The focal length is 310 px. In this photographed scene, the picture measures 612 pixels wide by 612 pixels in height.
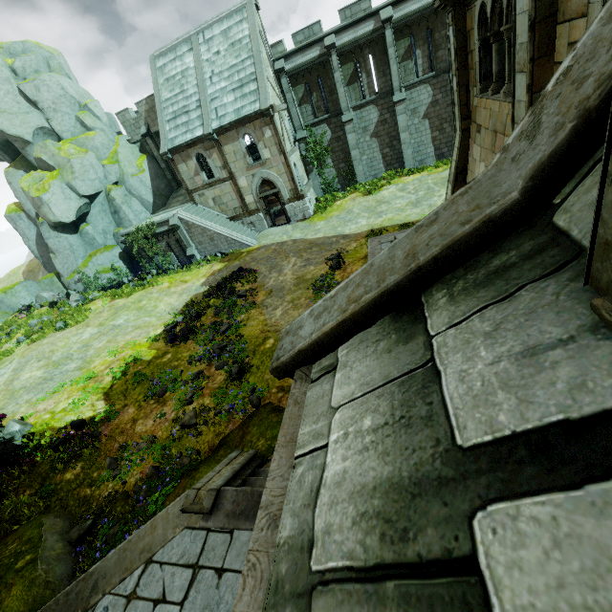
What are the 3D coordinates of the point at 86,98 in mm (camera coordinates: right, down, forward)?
(-18580, -17608, 25906)

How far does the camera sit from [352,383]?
79.0 inches

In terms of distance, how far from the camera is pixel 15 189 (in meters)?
25.8

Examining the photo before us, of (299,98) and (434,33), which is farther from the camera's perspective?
(299,98)

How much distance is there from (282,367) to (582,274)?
206 cm

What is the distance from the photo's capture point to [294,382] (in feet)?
8.37

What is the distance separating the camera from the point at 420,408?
57.5 inches

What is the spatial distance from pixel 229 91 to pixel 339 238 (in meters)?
12.6

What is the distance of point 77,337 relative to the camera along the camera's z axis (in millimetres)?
16781

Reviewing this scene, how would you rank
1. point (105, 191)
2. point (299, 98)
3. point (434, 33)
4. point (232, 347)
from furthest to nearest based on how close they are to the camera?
point (105, 191) > point (299, 98) > point (434, 33) > point (232, 347)

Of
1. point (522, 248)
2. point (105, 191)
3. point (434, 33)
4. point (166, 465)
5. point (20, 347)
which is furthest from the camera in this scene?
point (105, 191)

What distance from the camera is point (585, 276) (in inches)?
47.0

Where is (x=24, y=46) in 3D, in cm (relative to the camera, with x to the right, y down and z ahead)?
(-2177, -2007, 2366)

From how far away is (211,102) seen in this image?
20.7 metres

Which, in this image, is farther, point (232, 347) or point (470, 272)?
point (232, 347)

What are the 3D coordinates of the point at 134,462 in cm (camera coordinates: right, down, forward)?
(-510, 465, 909)

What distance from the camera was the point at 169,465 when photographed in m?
8.55

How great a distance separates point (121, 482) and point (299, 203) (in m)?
19.2

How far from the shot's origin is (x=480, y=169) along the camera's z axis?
8391 millimetres

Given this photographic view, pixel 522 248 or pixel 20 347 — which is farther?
pixel 20 347

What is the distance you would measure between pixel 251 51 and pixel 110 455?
2346 cm

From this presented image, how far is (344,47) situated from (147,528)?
26787mm

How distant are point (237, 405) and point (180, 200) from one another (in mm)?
22076
